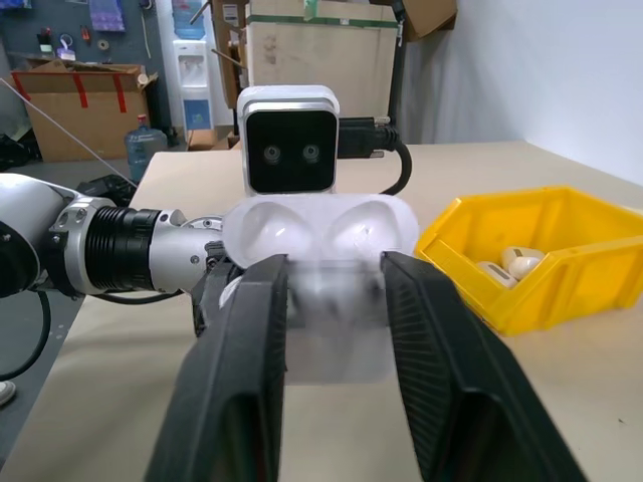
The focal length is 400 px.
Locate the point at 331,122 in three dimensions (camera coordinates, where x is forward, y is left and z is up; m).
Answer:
(0.172, -0.006, 0.051)

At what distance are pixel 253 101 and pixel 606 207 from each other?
15.04 inches

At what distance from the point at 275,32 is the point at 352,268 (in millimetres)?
996

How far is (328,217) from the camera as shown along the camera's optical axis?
0.359 feet

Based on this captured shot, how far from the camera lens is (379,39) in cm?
101.1

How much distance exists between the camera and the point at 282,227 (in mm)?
110

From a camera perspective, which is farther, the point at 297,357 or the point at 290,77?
the point at 290,77

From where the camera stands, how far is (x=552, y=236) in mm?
408

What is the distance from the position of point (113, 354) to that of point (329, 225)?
0.886 feet

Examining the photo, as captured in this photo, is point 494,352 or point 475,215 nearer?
point 494,352

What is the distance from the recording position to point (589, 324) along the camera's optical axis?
33.5cm

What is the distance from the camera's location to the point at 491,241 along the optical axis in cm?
38.4

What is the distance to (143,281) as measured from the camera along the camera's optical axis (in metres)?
0.245

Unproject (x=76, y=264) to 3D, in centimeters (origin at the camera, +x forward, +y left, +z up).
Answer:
(23.6, 14.4, -1.5)

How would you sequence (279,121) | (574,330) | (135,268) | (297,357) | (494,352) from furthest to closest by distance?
(574,330)
(135,268)
(279,121)
(297,357)
(494,352)

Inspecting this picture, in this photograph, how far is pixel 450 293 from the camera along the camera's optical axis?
2.85 inches

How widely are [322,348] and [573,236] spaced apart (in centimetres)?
40.2

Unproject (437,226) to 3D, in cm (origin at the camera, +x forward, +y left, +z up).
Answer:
(35.6, -10.9, 1.2)

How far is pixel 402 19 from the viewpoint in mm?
1019

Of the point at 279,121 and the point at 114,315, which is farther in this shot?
the point at 114,315

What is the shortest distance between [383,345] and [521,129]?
0.953 meters

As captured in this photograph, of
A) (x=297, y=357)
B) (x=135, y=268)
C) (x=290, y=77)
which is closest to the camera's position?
(x=297, y=357)

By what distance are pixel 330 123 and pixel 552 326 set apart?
280 mm
